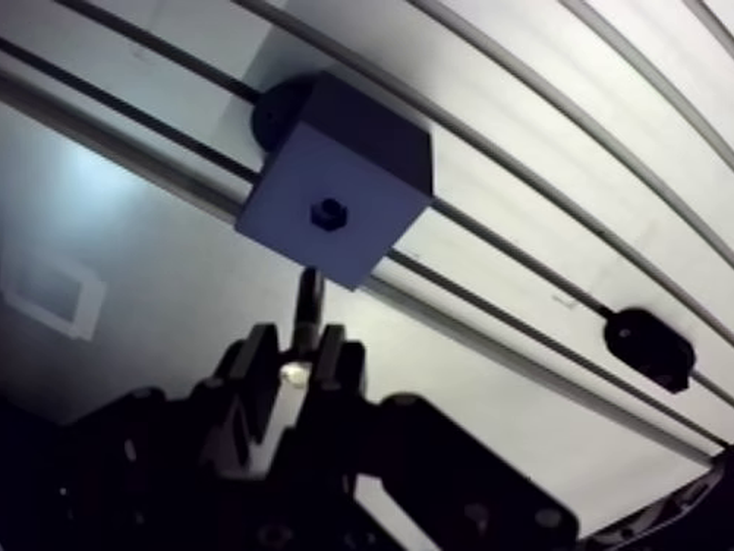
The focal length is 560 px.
distance from camera to pixel <639, 145> - 30.9 cm.
farther item, pixel <718, 232> vs pixel <304, 374> - Pixel <718, 232>.
far object pixel <491, 90> vs pixel <488, 307> - Pixel <488, 307>.
which farther pixel <339, 289> vs pixel <35, 403> - Pixel <35, 403>.
